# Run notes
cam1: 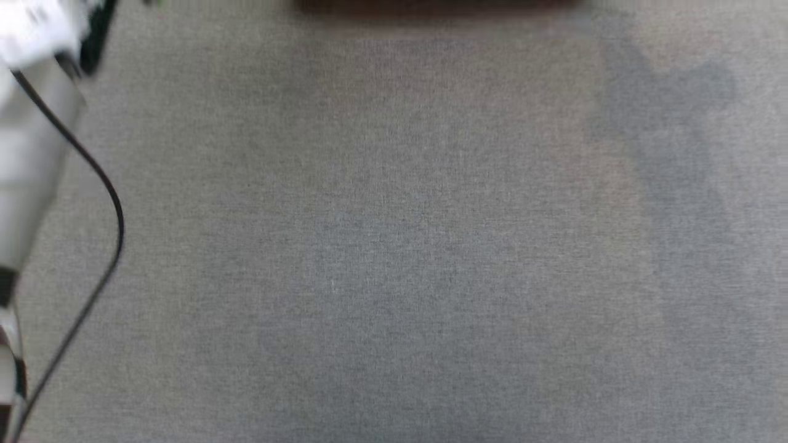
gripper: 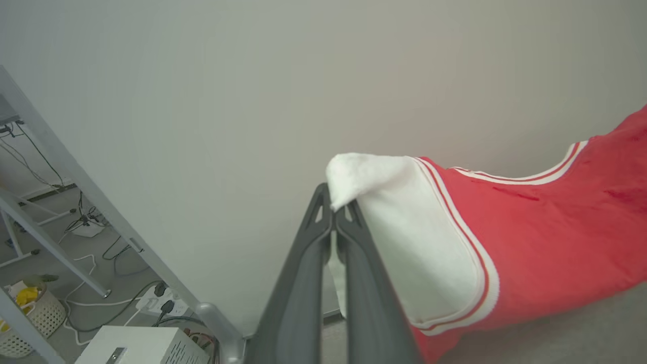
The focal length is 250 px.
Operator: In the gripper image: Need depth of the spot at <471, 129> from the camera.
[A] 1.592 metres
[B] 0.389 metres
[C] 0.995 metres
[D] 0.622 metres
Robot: B
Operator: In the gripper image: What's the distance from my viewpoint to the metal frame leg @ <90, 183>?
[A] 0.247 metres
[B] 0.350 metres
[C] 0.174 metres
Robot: B
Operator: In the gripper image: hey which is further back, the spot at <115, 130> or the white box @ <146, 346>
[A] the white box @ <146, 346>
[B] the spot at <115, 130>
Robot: A
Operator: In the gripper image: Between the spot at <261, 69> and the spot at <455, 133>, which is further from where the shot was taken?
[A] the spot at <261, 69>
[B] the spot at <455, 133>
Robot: B
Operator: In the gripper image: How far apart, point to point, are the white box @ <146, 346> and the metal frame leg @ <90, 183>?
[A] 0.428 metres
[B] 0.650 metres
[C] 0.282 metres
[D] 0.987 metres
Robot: A
